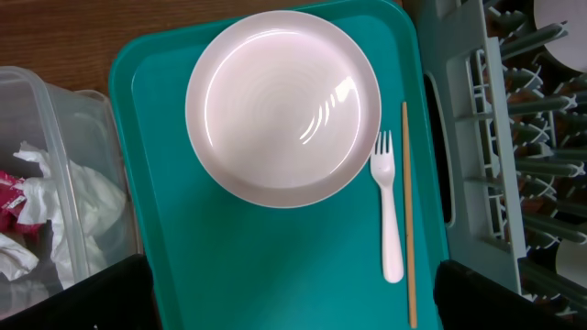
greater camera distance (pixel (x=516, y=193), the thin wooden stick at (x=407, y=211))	thin wooden stick at (x=407, y=211)
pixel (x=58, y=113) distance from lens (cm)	21.5
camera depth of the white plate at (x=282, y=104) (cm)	30.2
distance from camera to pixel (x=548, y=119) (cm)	29.6
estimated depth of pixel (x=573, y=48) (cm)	24.7
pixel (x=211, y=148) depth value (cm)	29.8
